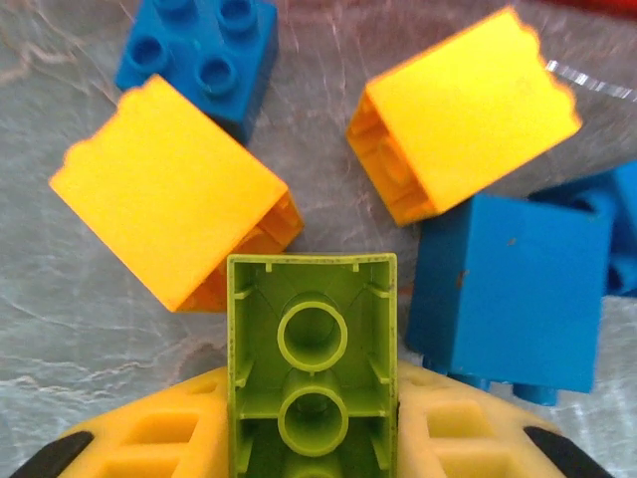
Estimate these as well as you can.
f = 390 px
What is the depth value of the lime green lego @ (312, 358)?
Answer: approximately 76 mm
What distance separates the spot at (253, 320) from the camera?
Answer: approximately 84 mm
How far away does the spot at (265, 461) sit from the point where this was shot?
Answer: approximately 78 mm
